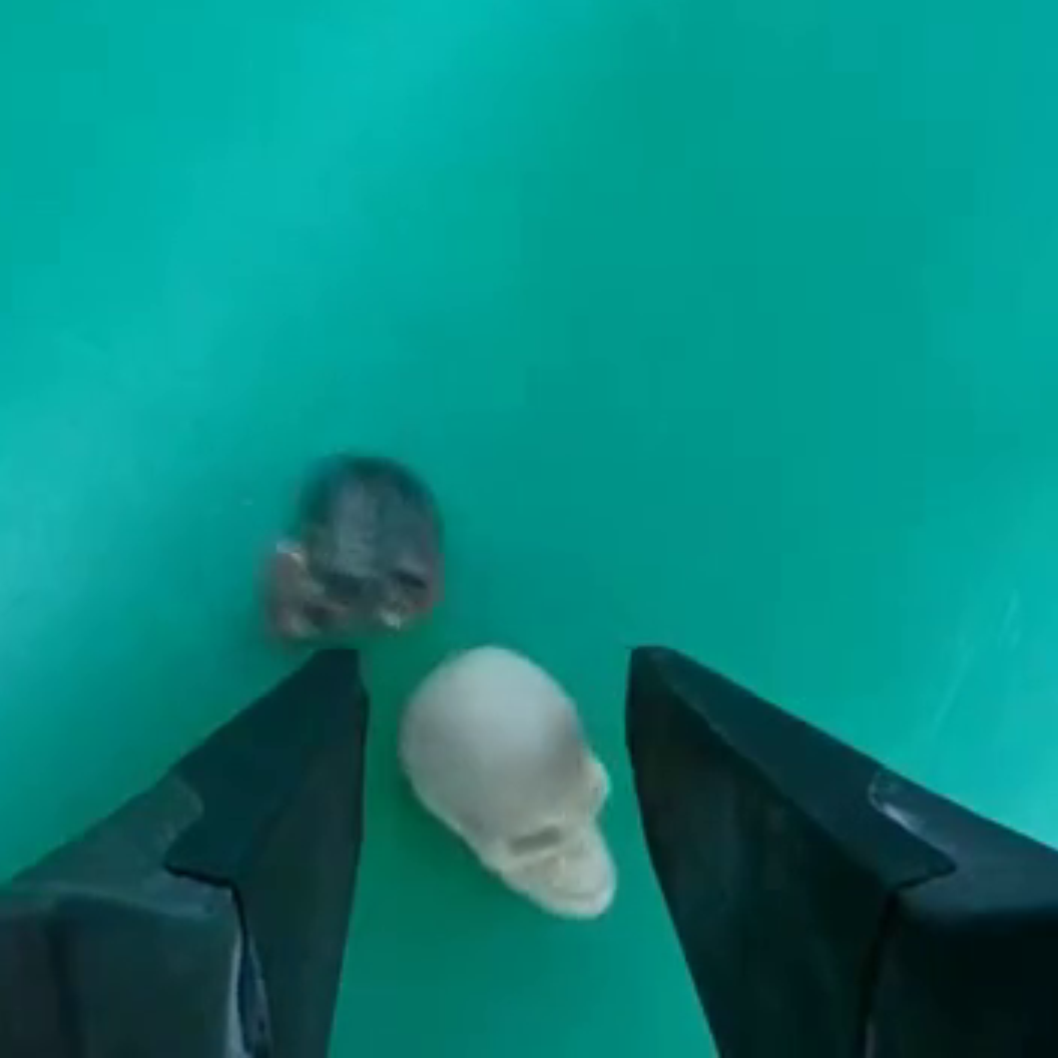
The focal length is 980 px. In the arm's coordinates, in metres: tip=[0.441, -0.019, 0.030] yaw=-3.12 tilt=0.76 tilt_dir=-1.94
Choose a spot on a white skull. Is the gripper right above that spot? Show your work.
White skull: pixel (509, 779)
Where the gripper would land: (496, 696)
Gap right in the picture: about 0.000 m
Gap up in the picture: about -0.009 m
Picture right, in the arm's axes = (cos(yaw), sin(yaw)) = (cos(-3.12), sin(-3.12)) = (-1.000, -0.022)
Picture up, in the arm's axes = (-sin(yaw), cos(yaw)) = (0.022, -1.000)
Move = gap right * picture right + gap up * picture up = 0.000 * (-1.000, -0.022) + (-0.009) * (0.022, -1.000) = (0.000, 0.009) m
New position = tip + move = (0.441, -0.019) + (0.000, 0.009) = (0.441, -0.010) m
Length of the move = sqrt(0.000^2 + 0.009^2) = 0.009 m
Lined up (within 0.02 m)? 0.009 < 0.02, so yes
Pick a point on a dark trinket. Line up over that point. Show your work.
Dark trinket: pixel (359, 548)
Where the gripper would land: (496, 696)
Gap right in the picture: about -0.016 m
Gap up in the picture: about 0.017 m
Picture right, in the arm's axes = (cos(yaw), sin(yaw)) = (cos(-3.12), sin(-3.12)) = (-1.000, -0.022)
Picture up, in the arm's axes = (-sin(yaw), cos(yaw)) = (0.022, -1.000)
Move = gap right * picture right + gap up * picture up = -0.016 * (-1.000, -0.022) + 0.017 * (0.022, -1.000) = (0.016, -0.017) m
New position = tip + move = (0.441, -0.019) + (0.016, -0.017) = (0.457, -0.036) m
Length of the move = sqrt(0.016^2 + (-0.017)^2) = 0.023 m
Lined up to begin with (within 0.02 m)? 0.023 >= 0.02, so no
